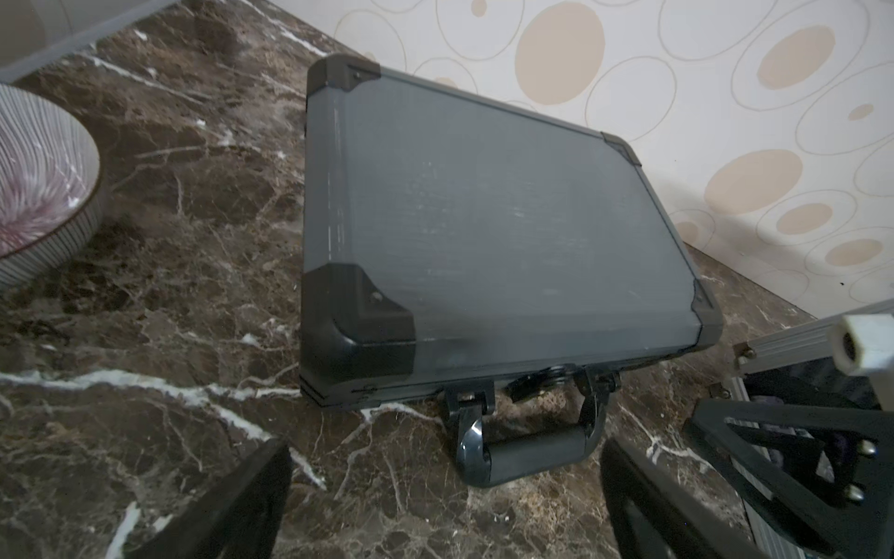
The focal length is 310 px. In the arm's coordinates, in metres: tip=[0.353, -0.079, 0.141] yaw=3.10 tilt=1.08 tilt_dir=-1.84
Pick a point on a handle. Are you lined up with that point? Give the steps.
Handle: at (532, 455)
Where the gripper would land if lowered straight down: (361, 475)
Error right in the picture ≈ 0.115 m
Error up in the picture ≈ 0.012 m
Picture right, in the arm's axes = (cos(yaw), sin(yaw)) = (cos(3.10), sin(3.10)) = (-0.999, 0.042)
Picture up, in the arm's axes = (-sin(yaw), cos(yaw)) = (-0.042, -0.999)
Move = error right × picture right + error up × picture up = 0.115 × (-0.999, 0.042) + 0.012 × (-0.042, -0.999) = (-0.115, -0.007) m
Target = tip + move = (0.353, -0.079) + (-0.115, -0.007) = (0.238, -0.086) m
Length of the move = √((-0.115)² + (-0.007)²) = 0.115 m
Lined up (within 0.02 m)? 0.115 ≥ 0.02, so no
